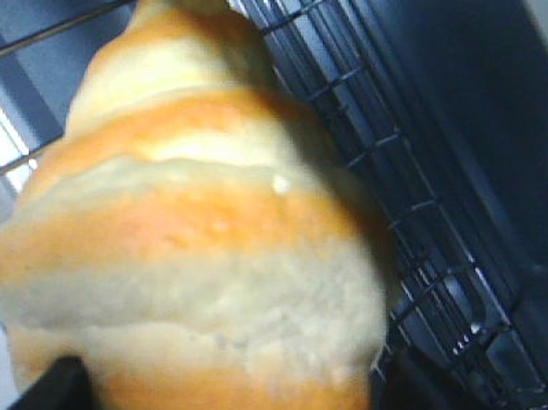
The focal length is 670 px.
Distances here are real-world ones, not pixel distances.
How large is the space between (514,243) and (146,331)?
235 mm

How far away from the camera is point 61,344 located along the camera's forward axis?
111 millimetres

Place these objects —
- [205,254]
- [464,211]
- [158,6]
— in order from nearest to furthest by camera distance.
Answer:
[205,254] → [158,6] → [464,211]

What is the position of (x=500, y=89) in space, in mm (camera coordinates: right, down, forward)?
(91, -46, 276)

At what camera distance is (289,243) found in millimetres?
106

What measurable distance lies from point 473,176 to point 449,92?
40mm

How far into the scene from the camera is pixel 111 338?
0.106 meters

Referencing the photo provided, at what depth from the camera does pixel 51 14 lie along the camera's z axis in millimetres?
202

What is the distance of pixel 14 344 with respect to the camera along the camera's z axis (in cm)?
11.7

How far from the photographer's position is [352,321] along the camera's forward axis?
109 mm

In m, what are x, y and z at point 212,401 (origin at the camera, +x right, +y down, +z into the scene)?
(-0.009, 0.030, 0.102)

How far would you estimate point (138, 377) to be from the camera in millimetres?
104

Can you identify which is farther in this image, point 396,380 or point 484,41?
point 484,41

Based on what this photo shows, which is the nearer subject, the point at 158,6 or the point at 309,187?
the point at 309,187

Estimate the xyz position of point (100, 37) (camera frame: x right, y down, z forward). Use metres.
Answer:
(-0.054, -0.052, 0.208)

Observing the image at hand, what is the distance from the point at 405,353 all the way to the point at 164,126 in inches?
2.14

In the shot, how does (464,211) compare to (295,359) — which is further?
(464,211)

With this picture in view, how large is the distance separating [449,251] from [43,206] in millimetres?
217

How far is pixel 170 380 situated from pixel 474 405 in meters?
0.044

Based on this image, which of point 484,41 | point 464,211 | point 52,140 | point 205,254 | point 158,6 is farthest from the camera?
point 464,211

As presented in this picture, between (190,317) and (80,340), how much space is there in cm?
2.1

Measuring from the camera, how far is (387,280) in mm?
117

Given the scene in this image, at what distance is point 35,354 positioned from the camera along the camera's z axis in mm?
114
